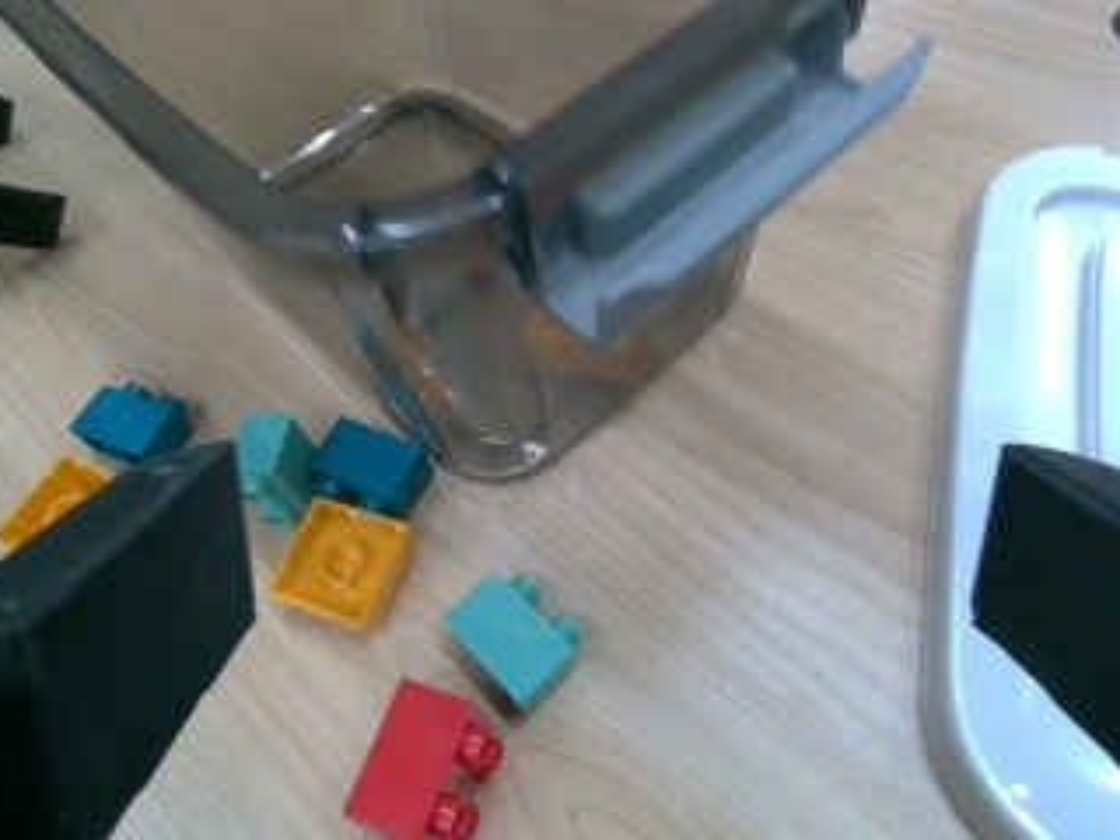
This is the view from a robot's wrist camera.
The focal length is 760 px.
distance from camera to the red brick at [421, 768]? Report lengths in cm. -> 16.6 cm
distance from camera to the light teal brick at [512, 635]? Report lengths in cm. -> 19.5 cm
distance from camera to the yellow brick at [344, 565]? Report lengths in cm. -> 22.0 cm
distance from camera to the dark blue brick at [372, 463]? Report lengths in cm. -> 22.8 cm
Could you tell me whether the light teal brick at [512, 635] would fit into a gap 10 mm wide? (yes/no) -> No
